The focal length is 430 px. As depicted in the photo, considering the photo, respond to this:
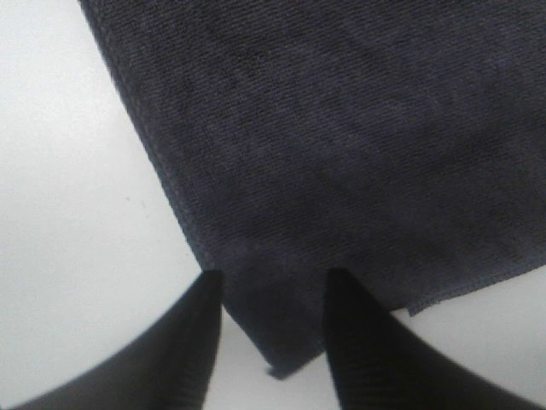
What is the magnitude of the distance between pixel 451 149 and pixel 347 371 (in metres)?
0.080

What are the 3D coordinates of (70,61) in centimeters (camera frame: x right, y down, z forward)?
(-6.4, -4.0, 13.6)

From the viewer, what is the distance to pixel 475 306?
149 mm

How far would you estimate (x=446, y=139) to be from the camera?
0.456 ft

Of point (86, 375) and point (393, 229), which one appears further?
point (393, 229)

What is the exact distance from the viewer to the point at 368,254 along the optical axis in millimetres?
147

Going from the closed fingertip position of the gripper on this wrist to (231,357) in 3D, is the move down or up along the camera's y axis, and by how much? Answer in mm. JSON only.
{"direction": "down", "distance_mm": 28}

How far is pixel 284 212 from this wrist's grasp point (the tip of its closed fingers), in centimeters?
3.3

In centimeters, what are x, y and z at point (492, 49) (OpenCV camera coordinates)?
(6.8, -4.3, 13.3)

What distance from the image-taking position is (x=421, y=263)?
0.483 ft

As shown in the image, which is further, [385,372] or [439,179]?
[439,179]

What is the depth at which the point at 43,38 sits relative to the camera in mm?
133

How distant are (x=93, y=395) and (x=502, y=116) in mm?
135

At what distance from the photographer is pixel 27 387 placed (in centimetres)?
15.9

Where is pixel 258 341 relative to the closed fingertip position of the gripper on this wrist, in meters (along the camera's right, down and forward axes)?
(-0.005, 0.022, 0.031)

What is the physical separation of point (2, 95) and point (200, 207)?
0.070 m

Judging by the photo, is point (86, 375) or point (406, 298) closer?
point (86, 375)

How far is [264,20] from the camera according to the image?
5.15 inches

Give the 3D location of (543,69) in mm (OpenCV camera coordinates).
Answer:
(84, -38, 134)

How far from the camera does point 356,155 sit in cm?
14.0

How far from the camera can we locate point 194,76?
13.4cm

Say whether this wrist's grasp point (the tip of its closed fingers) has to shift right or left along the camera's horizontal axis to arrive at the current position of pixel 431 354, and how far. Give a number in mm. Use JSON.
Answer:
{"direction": "right", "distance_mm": 28}

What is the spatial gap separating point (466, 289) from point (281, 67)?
98 millimetres

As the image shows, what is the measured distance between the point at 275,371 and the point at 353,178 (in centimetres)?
7.5

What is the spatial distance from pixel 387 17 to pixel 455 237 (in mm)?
75
